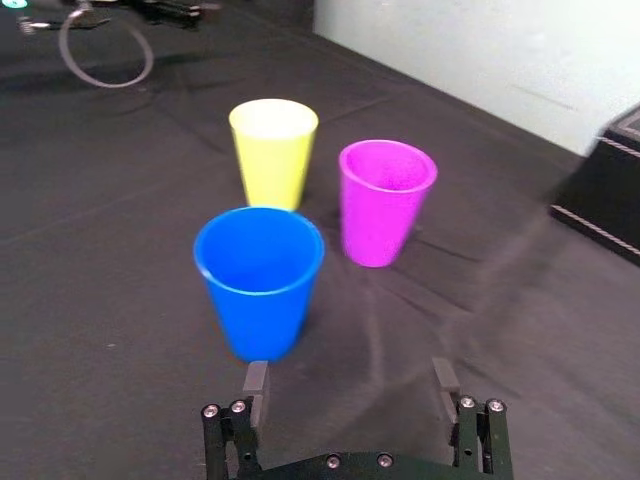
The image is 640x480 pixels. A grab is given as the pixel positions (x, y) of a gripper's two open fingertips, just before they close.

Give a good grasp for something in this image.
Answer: [[322, 184], [437, 211]]

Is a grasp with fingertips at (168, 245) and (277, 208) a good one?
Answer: No

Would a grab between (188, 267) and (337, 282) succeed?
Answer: Yes

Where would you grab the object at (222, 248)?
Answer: [[183, 283], [336, 278]]

